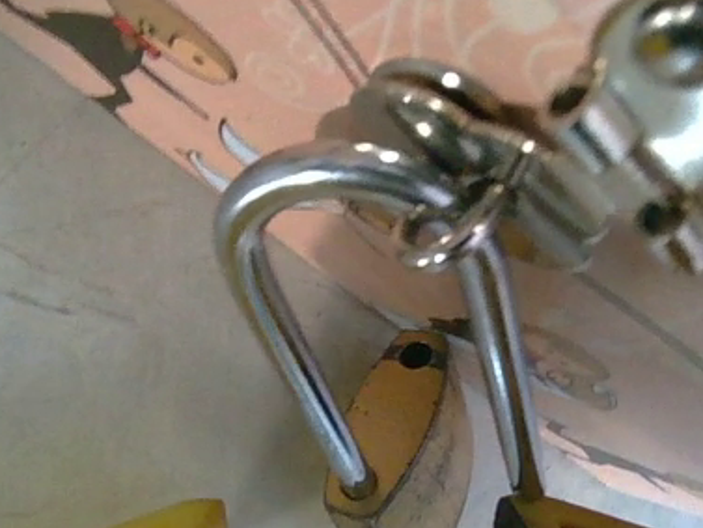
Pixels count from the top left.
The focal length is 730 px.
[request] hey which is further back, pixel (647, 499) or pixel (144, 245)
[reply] I think pixel (647, 499).
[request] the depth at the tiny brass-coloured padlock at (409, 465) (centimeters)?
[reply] It's roughly 9.4cm from the lens.
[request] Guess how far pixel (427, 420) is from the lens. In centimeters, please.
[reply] I'd say 9.9cm.
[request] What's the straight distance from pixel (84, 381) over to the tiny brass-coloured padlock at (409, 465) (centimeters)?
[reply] My estimate is 4.3cm.
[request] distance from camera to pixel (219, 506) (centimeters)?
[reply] 8.8cm.
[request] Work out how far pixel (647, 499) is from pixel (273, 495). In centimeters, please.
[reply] I get 8.5cm.
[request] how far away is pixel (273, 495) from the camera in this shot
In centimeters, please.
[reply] It's about 10.9cm away.
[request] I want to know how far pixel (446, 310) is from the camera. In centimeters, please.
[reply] That's 9.8cm.
